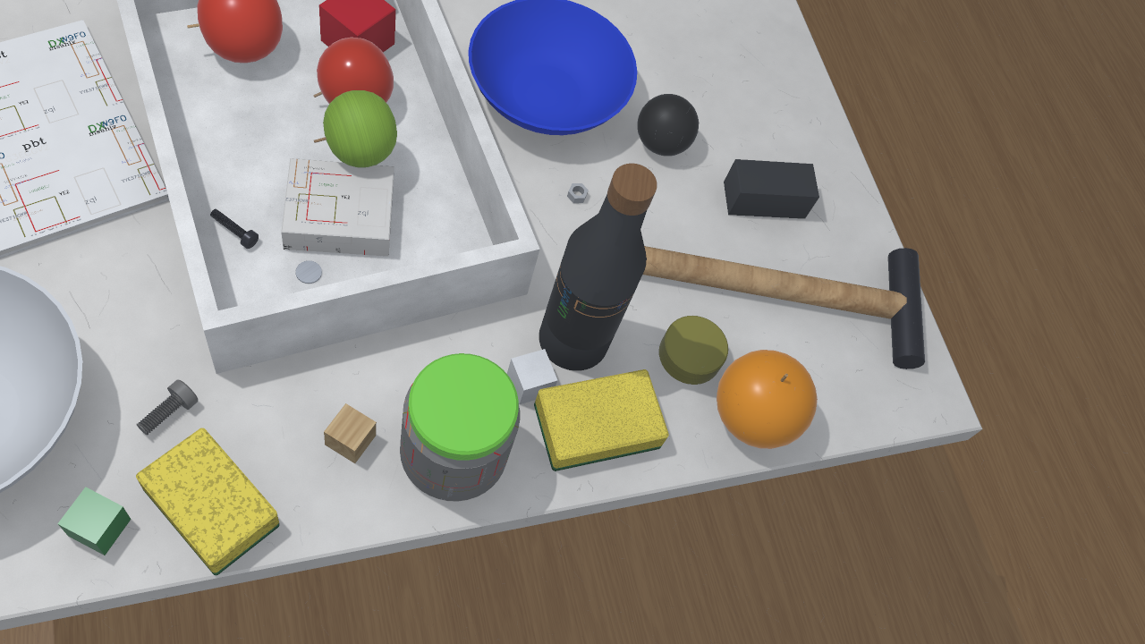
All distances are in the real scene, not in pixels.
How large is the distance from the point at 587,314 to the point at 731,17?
46.0 cm

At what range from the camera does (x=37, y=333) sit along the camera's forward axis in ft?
2.606

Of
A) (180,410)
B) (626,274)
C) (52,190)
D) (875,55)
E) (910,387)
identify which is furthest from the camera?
(875,55)

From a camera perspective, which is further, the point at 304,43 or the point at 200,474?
the point at 304,43

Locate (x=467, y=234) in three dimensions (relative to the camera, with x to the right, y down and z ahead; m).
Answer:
(-0.091, -0.076, 0.927)

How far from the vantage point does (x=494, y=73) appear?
1.001m

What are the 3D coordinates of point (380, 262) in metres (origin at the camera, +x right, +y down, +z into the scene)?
(-0.161, -0.050, 0.900)

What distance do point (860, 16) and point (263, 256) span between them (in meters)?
1.925

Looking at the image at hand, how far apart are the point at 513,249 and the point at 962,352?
1.470 m

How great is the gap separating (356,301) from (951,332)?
5.131 ft

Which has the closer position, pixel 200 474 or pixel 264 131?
pixel 200 474

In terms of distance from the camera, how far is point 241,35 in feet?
3.002

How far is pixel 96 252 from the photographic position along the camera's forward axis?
2.830ft

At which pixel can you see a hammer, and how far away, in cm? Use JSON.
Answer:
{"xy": [815, 292], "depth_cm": 93.7}

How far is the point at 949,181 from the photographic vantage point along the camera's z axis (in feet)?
7.439

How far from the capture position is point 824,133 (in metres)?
1.054

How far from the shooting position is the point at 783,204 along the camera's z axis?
38.42 inches

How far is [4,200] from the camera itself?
859 mm
